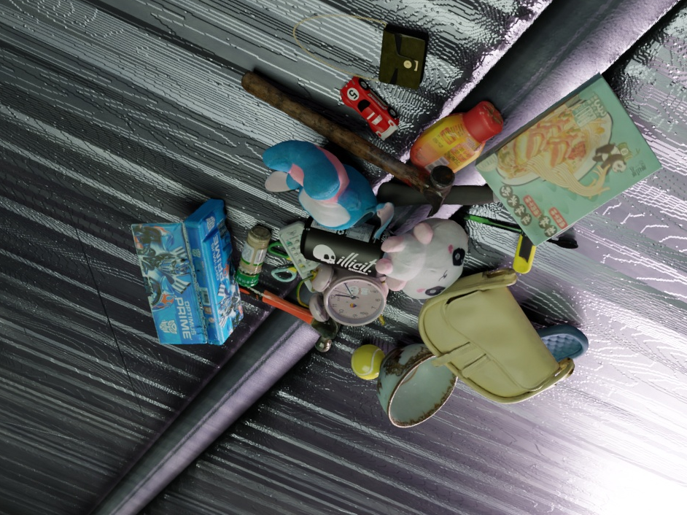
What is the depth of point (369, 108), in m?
0.915
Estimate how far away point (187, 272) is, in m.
1.083
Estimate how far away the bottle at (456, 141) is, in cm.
91.5
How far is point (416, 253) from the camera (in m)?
0.952
